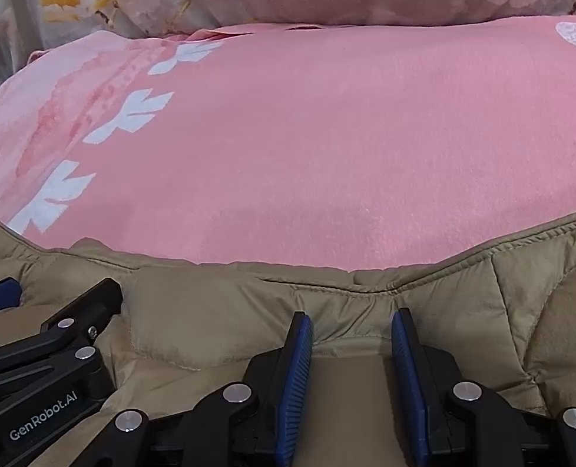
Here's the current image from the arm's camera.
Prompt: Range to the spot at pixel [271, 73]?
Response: 0.372 m

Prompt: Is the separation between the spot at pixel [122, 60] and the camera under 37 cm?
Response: no

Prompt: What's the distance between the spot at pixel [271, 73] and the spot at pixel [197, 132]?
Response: 0.112 m

